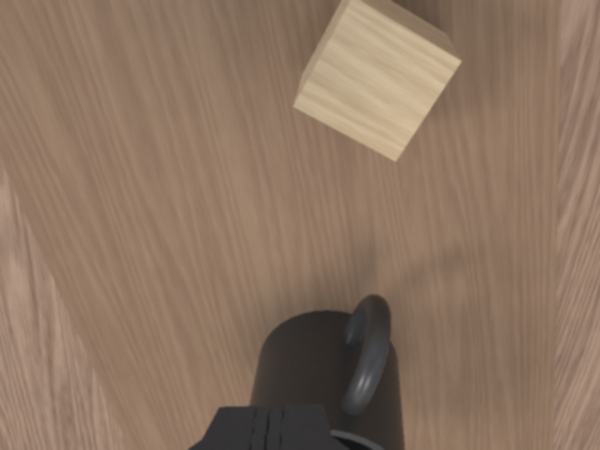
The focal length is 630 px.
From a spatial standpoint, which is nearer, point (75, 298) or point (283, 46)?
point (283, 46)

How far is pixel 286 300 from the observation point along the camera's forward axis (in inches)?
11.93

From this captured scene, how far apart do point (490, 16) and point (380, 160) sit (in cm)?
7.1

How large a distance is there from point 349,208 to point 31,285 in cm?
16.0

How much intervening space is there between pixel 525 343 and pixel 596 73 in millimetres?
135

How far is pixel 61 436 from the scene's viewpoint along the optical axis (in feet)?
1.190

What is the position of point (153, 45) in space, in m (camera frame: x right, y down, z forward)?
(-0.057, -0.070, 0.249)

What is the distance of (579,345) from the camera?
304 mm

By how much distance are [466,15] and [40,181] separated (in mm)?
193

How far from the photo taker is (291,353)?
0.283m

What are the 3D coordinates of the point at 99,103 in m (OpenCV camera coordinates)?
(-0.082, -0.050, 0.262)

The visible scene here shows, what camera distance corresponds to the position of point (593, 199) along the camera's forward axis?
0.871ft

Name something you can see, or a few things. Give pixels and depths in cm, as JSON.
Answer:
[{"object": "cube", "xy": [376, 74], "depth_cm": 20.5}, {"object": "mug", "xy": [326, 368], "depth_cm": 26.8}]

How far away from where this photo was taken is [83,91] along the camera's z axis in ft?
0.855

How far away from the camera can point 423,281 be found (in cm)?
29.2

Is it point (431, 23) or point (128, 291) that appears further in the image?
point (128, 291)

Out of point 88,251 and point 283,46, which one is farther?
point 88,251

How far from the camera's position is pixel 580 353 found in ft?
1.005
